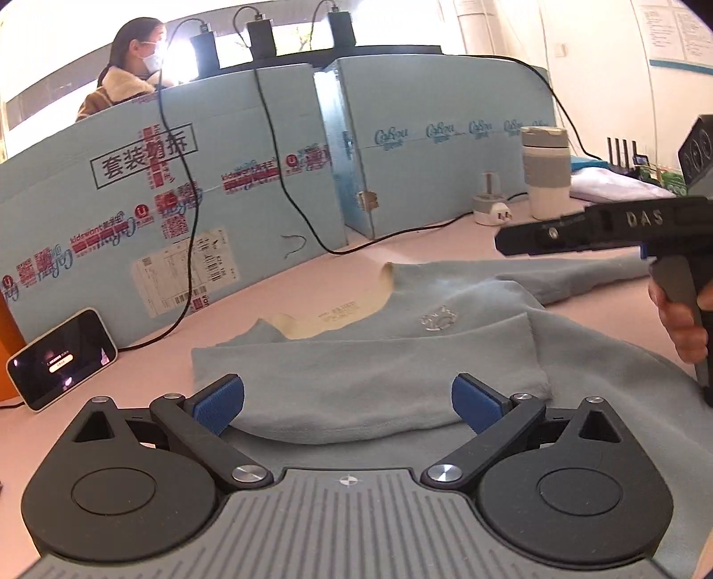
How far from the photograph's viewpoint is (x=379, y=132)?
1.413ft

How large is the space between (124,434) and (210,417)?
0.039 meters

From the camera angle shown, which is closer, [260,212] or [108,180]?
[108,180]

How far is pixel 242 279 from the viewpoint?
1.370ft

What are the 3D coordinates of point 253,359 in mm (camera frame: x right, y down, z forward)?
(-73, 49, 254)

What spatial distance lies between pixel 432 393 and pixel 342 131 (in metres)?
0.386

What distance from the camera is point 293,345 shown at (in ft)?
0.876

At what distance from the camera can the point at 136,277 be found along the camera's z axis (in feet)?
1.108

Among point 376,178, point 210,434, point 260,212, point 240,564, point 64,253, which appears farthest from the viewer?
point 376,178

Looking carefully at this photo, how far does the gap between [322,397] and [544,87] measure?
0.703m

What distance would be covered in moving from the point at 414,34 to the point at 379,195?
2.721 meters

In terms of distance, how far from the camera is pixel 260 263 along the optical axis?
0.425 metres

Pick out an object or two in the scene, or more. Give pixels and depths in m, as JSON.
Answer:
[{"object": "pink table", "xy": [268, 294], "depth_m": 0.396}]

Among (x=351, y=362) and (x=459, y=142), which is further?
(x=459, y=142)

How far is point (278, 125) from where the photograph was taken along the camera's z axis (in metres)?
0.377

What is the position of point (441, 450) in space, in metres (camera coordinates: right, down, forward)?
(0.053, 0.085, 0.165)

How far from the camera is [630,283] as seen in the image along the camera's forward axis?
26.1cm

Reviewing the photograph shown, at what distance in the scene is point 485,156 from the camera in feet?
1.650
